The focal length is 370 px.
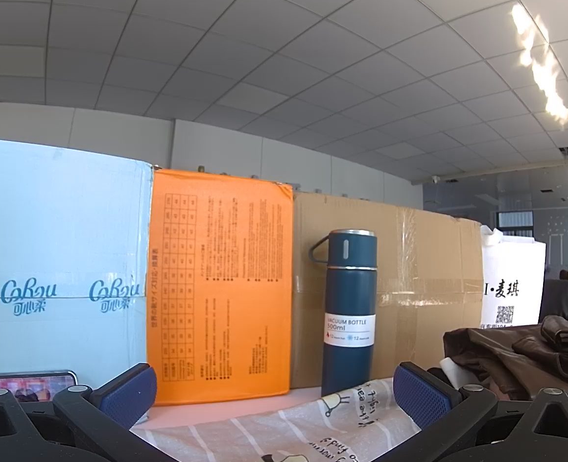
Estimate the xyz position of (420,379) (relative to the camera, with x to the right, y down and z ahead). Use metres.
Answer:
(0.048, 0.050, 0.113)

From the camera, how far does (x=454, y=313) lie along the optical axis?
23.44 inches

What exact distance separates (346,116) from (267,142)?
1125 mm

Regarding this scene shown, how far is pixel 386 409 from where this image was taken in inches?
14.29

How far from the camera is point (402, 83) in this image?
2.977 metres

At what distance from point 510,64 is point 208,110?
2.971m

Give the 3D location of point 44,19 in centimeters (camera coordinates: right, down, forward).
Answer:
(-164.9, -157.2, 185.3)

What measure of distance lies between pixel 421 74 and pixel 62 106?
138.50 inches

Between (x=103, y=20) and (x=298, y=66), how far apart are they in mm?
1599

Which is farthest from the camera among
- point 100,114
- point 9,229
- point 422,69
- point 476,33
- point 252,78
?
point 100,114

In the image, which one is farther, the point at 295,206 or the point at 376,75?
the point at 376,75

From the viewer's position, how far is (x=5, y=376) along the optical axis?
0.728 feet

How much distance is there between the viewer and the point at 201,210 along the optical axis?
1.419ft

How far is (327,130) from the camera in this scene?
4.206 meters

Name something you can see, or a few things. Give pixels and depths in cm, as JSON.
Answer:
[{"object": "blue vacuum bottle", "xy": [348, 312], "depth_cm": 43.0}, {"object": "light blue box", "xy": [11, 273], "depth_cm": 24.5}, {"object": "brown jacket", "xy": [534, 352], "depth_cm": 27.5}, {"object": "pale printed cloth", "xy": [275, 435], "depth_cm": 30.3}, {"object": "cardboard box", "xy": [417, 293], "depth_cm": 56.6}, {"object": "orange box", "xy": [221, 288], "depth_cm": 43.2}]

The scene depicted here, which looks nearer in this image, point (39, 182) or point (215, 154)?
point (39, 182)

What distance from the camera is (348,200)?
533 millimetres

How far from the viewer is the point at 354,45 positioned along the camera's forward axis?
2500 millimetres
